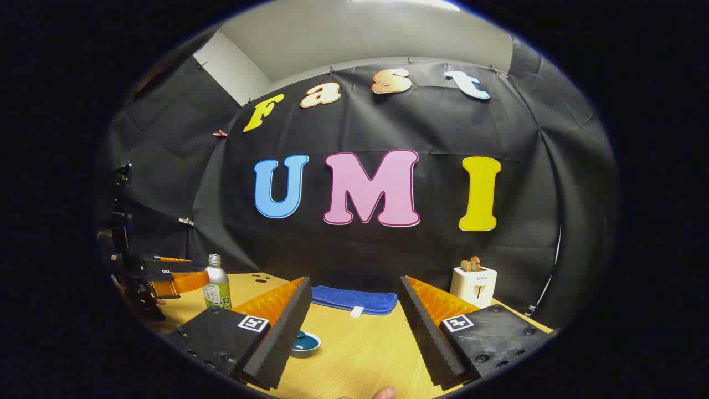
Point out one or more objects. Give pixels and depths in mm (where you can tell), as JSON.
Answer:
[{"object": "folded blue towel", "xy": [354, 299], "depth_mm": 601}, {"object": "white toaster", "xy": [473, 285], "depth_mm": 381}, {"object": "plain pale ceiling", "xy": [359, 33]}, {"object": "bare wooden desk", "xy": [359, 349]}]

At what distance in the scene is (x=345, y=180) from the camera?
756 millimetres

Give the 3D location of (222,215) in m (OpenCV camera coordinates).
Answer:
(-0.951, 0.090, 1.003)

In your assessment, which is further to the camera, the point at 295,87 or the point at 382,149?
the point at 295,87

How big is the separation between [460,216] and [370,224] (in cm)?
35.0

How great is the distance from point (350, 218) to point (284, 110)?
41.37 inches

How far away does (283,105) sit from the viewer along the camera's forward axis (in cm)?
109.7

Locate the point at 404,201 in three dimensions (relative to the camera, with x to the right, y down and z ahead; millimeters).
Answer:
(179, -14, 656)

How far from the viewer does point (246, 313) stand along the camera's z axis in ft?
0.241

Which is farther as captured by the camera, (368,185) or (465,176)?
(368,185)

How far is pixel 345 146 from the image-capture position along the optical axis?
2.618 feet

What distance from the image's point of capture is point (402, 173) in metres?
0.675

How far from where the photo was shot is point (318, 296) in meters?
0.611

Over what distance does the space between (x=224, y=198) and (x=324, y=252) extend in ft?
3.011

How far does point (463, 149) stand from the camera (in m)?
0.593

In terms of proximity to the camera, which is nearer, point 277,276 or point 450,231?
point 450,231

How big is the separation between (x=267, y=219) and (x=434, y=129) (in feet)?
3.127

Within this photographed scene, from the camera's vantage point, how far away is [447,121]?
644 millimetres
